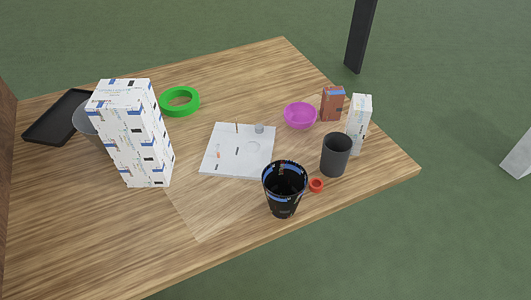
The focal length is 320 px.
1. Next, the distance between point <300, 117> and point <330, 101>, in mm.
approx. 95 millimeters
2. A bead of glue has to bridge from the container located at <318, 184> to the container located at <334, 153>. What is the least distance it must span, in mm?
approx. 26 millimeters
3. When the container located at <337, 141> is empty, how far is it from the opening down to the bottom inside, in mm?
approx. 82 millimeters
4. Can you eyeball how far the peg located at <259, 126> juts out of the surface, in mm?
approx. 16 millimeters
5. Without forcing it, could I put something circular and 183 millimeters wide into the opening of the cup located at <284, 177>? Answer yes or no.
no
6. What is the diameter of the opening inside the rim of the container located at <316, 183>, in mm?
approx. 21 millimeters
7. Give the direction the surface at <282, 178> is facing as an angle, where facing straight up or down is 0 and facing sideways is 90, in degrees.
approx. 81°
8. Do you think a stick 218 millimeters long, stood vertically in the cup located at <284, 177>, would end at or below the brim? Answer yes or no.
no
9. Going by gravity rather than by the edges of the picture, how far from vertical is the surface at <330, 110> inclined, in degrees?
approx. 0°
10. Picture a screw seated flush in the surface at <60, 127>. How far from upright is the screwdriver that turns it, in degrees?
approx. 0°
